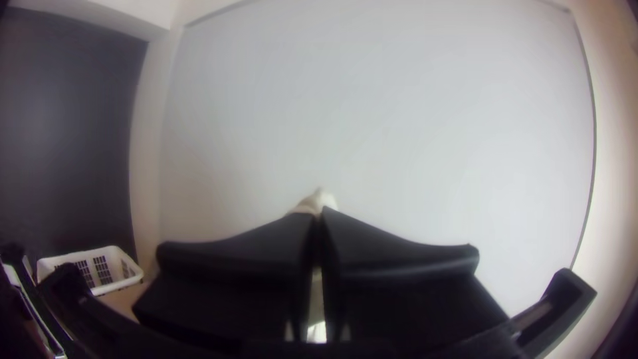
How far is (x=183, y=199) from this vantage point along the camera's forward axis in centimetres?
90.2

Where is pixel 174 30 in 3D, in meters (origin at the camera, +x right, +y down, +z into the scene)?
(-0.888, -0.744, 1.041)

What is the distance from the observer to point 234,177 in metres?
0.768

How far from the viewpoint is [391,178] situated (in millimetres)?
569

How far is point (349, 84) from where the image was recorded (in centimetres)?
61.5

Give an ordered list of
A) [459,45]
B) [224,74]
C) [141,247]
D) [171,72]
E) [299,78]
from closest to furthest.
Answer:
[459,45] < [299,78] < [224,74] < [171,72] < [141,247]

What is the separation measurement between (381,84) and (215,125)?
0.619 metres

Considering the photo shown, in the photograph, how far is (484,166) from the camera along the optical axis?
0.475 m

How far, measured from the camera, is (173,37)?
103.4 centimetres

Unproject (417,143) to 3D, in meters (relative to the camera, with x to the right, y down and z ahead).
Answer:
(0.248, -0.024, 0.545)

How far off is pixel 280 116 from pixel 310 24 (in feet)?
1.058

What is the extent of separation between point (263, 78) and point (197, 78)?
1.326ft

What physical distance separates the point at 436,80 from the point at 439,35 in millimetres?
139

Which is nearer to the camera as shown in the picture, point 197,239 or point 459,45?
point 459,45

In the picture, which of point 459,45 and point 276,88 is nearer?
point 459,45

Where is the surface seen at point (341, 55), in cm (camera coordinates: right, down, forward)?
(6.5, -28.3, 62.3)

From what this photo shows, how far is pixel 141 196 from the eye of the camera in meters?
1.131

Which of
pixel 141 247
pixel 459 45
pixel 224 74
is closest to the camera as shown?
pixel 459 45

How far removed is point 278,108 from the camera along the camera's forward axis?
702 mm

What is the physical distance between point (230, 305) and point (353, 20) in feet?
2.393

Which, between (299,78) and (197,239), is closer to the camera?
(299,78)

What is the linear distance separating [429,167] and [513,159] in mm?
250

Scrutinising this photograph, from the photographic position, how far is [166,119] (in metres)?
0.991
